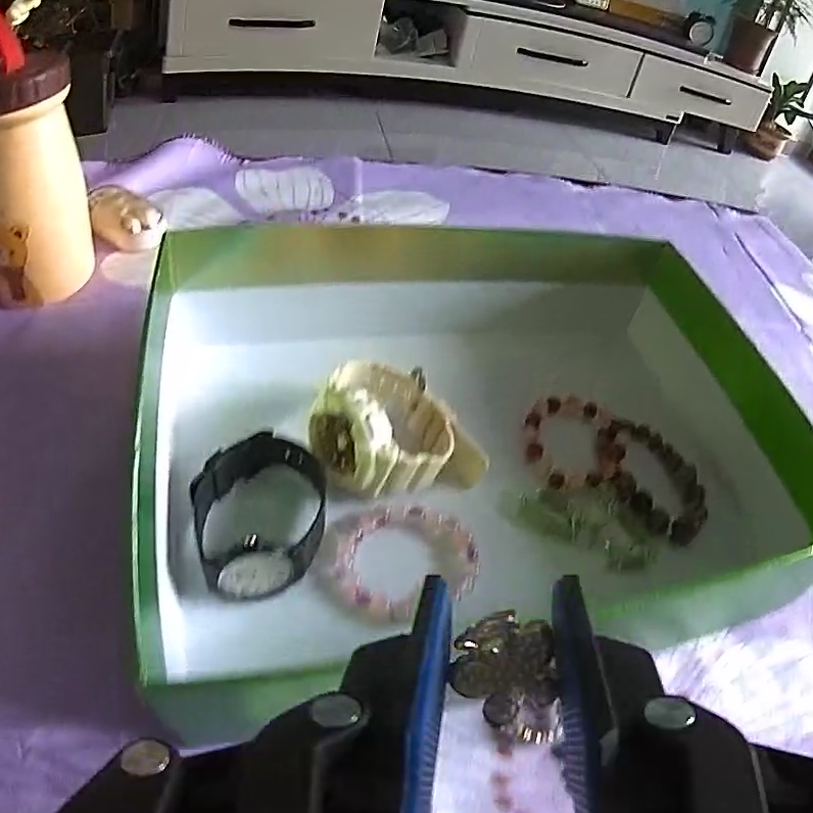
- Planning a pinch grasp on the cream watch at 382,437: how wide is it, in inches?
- 2.6 inches
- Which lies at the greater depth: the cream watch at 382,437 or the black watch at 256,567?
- The cream watch
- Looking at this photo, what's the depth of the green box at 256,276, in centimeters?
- 27.9 centimeters
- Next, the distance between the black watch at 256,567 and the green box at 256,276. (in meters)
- 0.144 meters
